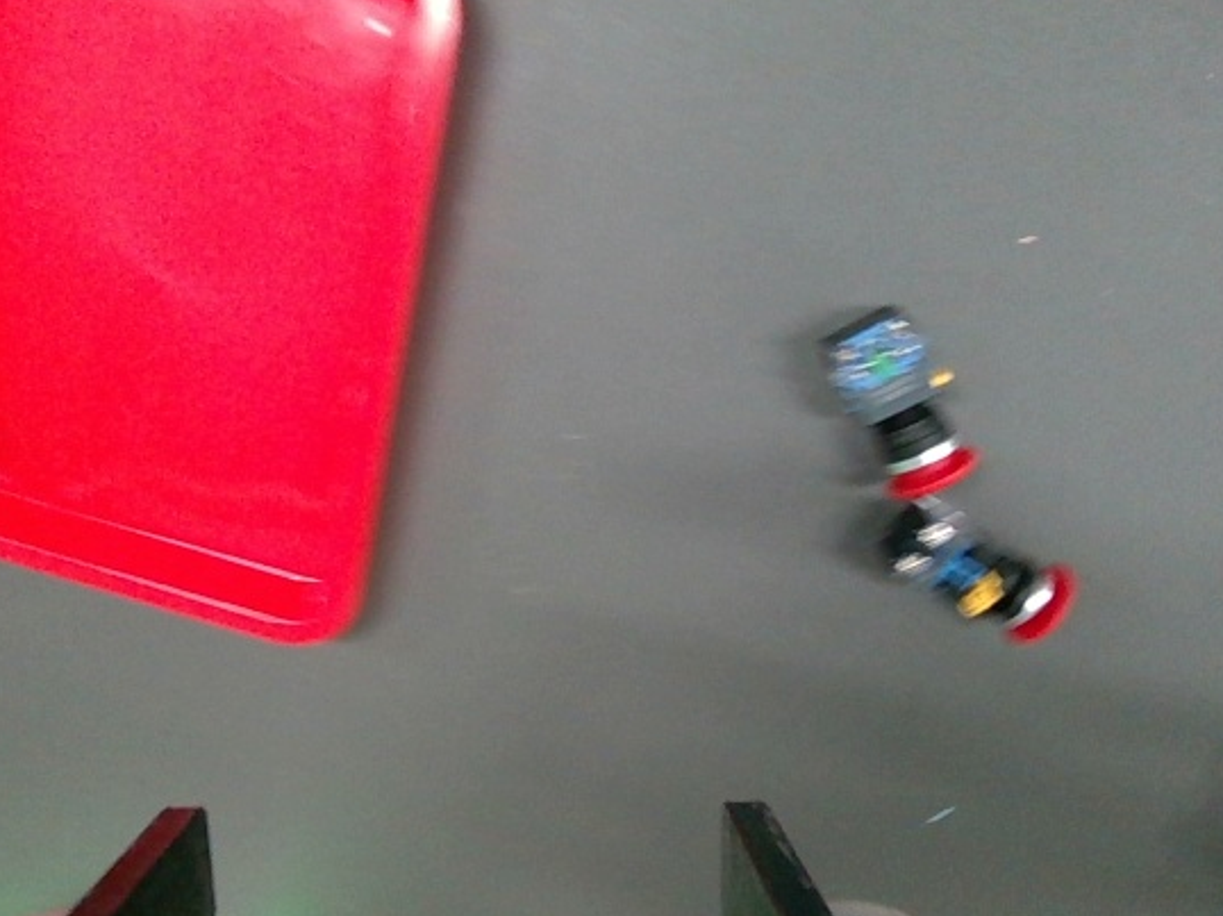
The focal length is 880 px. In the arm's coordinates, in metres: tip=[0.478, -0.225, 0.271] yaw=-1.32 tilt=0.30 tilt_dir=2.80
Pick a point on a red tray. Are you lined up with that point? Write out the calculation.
Red tray: at (146, 192)
Spot straight below the gripper: (600, 469)
Offset right in the picture ≈ -0.215 m
Offset up in the picture ≈ 0.131 m
Picture right, in the arm's axes = (cos(yaw), sin(yaw)) = (cos(-1.32), sin(-1.32)) = (0.248, -0.969)
Picture up, in the arm's axes = (-sin(yaw), cos(yaw)) = (0.969, 0.248)
Move = offset right × picture right + offset up × picture up = -0.215 × (0.248, -0.969) + 0.131 × (0.969, 0.248) = (0.074, 0.241) m
Goal = tip + move = (0.478, -0.225) + (0.074, 0.241) = (0.552, 0.016) m
Length of the move = √(0.074² + 0.241²) = 0.252 m
Lined up (within 0.02 m)? 0.252 ≥ 0.02, so no
